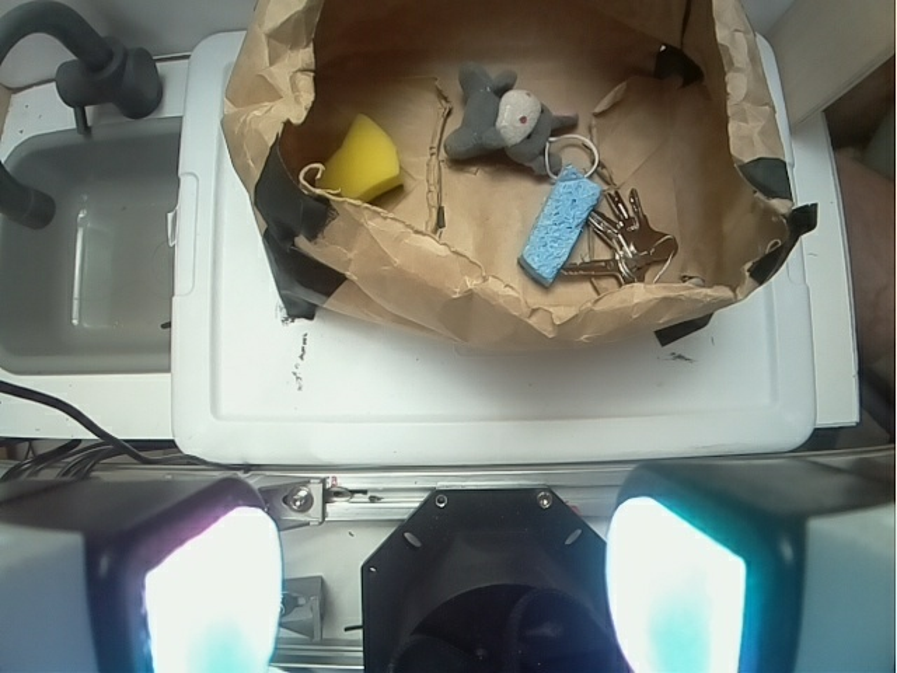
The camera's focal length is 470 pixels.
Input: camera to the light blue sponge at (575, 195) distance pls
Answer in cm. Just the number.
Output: 28.3
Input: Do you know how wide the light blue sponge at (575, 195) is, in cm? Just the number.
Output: 2.7
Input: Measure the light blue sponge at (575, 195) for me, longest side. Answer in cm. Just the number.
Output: 6.9
